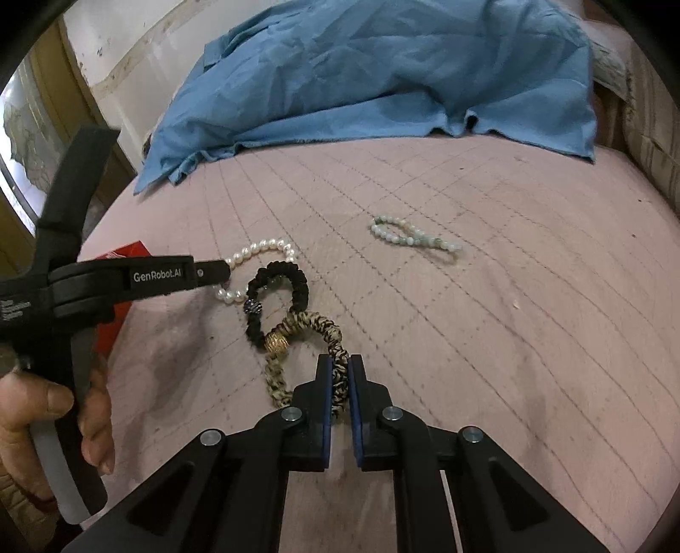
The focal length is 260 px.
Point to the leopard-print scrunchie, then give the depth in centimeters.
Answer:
[305,323], 15.5 centimeters

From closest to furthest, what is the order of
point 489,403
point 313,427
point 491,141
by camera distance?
1. point 313,427
2. point 489,403
3. point 491,141

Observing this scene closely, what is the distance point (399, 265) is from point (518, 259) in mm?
90

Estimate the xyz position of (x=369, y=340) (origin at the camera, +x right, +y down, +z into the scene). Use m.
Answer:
(0.019, 0.027, 0.149)

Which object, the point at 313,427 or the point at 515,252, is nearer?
the point at 313,427

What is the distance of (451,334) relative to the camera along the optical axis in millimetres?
138

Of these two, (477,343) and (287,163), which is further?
(287,163)

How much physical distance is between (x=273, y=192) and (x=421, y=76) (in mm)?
283

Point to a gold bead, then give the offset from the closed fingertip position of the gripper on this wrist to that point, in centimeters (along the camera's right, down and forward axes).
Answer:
[277, 340], offset (-3.6, -0.8, 2.3)

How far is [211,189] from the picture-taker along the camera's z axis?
0.35m

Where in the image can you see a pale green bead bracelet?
(408, 233)

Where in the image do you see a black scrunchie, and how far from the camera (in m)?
(274,272), 0.180 m

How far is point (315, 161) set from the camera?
30.7 centimetres

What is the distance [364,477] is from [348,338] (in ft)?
0.26

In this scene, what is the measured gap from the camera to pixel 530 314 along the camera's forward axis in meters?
0.13

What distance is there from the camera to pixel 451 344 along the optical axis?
134 mm

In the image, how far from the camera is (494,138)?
26.5 cm

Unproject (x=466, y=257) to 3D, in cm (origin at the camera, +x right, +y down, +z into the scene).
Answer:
(9.2, -2.5, 16.5)

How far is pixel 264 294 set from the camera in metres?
0.19

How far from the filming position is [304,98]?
346mm

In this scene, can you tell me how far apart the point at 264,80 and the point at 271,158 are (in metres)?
0.16
